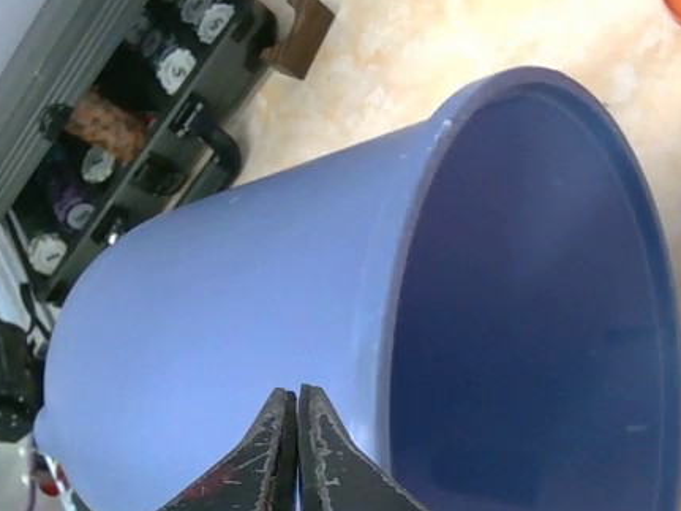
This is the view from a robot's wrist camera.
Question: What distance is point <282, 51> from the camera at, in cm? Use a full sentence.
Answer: Seen from the camera, point <282, 51> lies at a depth of 56.0 cm.

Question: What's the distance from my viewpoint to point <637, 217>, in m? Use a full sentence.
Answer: Along the camera's viewing axis, point <637, 217> is 0.304 m out.

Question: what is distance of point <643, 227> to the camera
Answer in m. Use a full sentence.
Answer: The z-distance from the camera to point <643, 227> is 0.305 m.

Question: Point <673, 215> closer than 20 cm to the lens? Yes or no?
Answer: no

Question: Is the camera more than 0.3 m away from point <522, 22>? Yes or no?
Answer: yes

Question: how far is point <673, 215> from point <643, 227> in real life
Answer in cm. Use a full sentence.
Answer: The straight-line distance between point <643, 227> and point <673, 215> is 9.6 cm.

